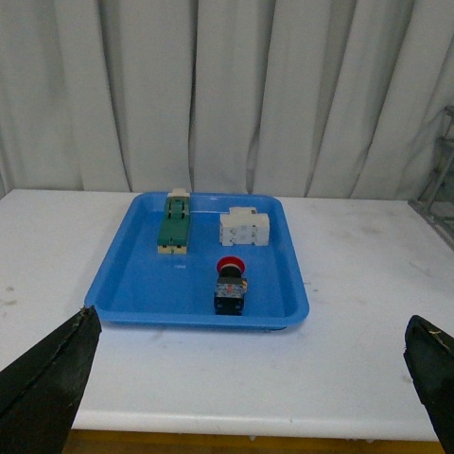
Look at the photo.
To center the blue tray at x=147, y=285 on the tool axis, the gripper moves 10 cm to the left and 25 cm down.
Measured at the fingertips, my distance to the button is 36 cm.
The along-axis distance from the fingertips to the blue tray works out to 33 cm.
